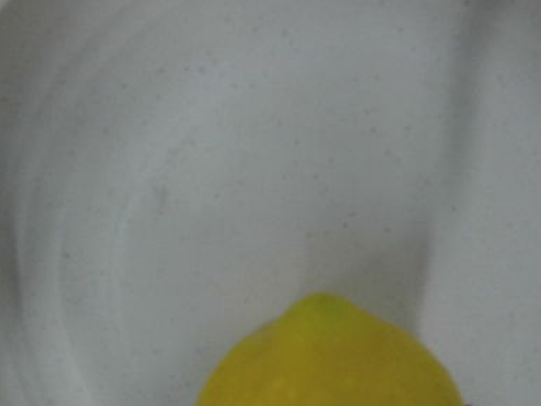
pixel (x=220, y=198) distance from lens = 15.5 centimetres
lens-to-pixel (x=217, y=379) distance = 13.3 centimetres
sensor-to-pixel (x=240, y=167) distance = 15.2 centimetres
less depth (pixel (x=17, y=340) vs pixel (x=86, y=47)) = pixel (x=86, y=47)
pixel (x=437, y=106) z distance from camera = 14.4 centimetres
